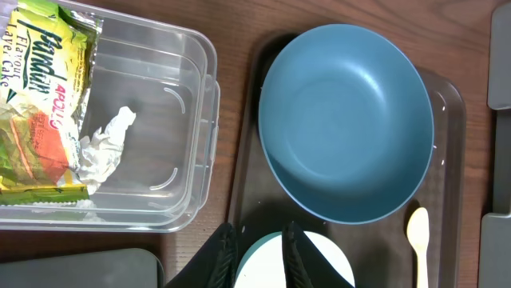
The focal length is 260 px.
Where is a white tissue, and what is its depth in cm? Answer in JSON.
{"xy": [100, 149], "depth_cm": 20.9}
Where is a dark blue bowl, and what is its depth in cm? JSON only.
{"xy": [346, 114], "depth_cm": 31.5}
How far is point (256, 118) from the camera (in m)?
0.287
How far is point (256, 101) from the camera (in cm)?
28.9
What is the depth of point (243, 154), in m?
0.280
